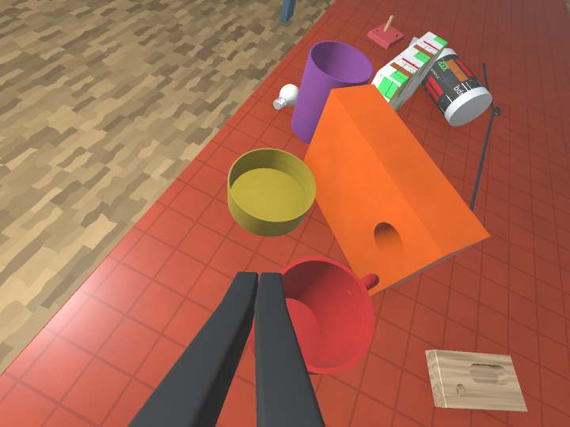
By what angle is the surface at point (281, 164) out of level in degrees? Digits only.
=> 89
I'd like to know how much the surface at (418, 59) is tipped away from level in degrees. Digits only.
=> 0
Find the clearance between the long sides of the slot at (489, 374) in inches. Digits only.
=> 0.7
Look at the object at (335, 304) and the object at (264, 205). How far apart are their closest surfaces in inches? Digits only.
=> 2.5
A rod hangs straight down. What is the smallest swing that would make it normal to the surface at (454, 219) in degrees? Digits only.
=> 0
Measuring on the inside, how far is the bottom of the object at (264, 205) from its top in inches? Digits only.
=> 1.3
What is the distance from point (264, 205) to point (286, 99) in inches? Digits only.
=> 6.8
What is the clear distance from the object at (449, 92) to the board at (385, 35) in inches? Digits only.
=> 2.2
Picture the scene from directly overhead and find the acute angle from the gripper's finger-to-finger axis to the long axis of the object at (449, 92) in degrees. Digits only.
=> 73
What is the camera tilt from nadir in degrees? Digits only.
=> 32
